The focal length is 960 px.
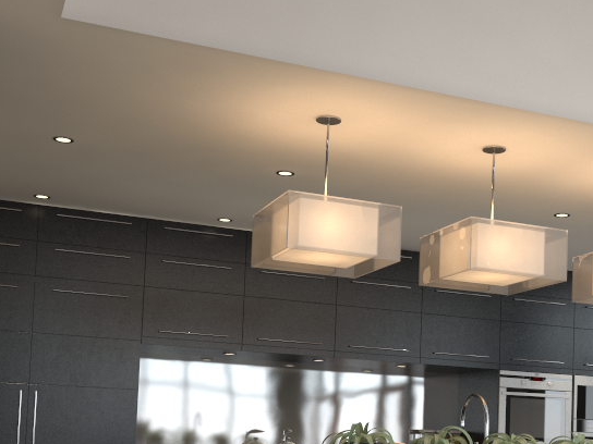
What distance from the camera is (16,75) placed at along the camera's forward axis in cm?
440

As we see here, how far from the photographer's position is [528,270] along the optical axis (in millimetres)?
4585

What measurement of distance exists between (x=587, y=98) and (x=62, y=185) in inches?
129

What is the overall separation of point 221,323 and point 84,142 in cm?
208

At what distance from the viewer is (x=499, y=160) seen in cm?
516

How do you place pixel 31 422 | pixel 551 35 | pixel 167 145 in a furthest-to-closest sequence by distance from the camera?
pixel 31 422 > pixel 167 145 > pixel 551 35

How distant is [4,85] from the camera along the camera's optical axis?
4529 mm

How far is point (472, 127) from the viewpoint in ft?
15.4

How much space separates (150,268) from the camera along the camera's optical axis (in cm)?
685

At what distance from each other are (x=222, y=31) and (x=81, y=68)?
0.68 meters

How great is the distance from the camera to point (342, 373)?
7889 millimetres

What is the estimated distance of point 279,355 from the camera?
23.6 feet

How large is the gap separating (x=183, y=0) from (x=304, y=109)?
844mm

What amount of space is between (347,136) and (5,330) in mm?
2881

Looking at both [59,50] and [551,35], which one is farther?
[551,35]

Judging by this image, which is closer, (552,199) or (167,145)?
(167,145)

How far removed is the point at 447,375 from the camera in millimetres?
8198

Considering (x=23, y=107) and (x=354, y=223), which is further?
(x=23, y=107)

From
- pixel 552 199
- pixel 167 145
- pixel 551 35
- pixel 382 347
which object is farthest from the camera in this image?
pixel 382 347

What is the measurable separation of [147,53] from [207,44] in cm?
27

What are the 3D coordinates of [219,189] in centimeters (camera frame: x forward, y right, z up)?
(608, -47, 19)

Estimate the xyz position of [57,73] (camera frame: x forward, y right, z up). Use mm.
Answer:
(4347, -1007, 614)

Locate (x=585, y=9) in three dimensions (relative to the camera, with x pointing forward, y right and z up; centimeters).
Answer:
(462, 135, 99)
